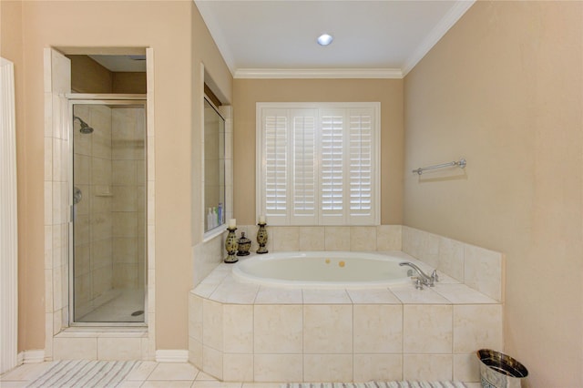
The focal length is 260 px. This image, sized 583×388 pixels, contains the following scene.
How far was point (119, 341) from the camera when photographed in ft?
5.51

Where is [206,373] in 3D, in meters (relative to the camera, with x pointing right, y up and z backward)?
(-0.52, -1.09, -1.57)

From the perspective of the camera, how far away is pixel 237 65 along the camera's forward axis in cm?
262

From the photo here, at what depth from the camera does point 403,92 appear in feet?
9.02

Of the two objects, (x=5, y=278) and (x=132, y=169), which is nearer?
(x=5, y=278)

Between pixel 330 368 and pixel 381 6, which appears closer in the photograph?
pixel 330 368

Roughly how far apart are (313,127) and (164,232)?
179 cm

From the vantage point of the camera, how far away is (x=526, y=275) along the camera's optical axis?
51.3 inches

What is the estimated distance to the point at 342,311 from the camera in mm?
1494

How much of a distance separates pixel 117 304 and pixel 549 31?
3.16 metres

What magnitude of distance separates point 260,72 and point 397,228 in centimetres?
221

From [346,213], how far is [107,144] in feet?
7.65

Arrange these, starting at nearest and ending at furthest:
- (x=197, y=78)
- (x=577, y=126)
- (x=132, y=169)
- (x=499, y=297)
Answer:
(x=577, y=126) → (x=499, y=297) → (x=197, y=78) → (x=132, y=169)

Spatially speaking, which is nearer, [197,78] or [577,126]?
[577,126]

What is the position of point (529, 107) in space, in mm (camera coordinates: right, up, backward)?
(1177, 430, -1272)

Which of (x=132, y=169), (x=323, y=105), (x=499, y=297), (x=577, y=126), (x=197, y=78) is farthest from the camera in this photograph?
(x=323, y=105)

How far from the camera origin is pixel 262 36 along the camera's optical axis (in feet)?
7.00

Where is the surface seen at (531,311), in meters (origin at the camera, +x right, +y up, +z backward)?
(1.20, -0.58, -1.28)

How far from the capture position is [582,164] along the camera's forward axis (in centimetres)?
104

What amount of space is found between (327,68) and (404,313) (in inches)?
91.8

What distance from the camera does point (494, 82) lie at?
4.92 feet

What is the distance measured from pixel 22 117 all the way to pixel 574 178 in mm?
3009

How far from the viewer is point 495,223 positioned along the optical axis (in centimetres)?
150
